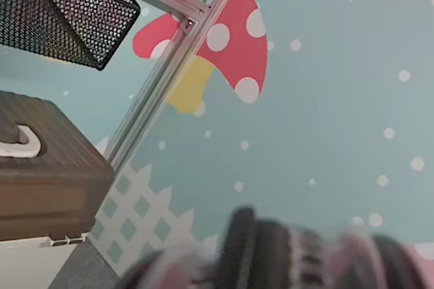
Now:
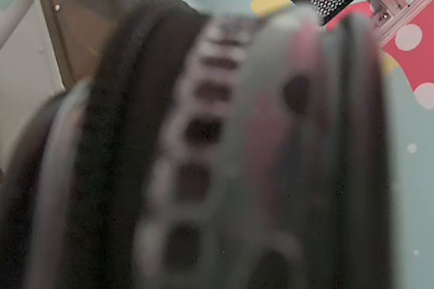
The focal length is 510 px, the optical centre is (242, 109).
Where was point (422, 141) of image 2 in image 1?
[251, 136]
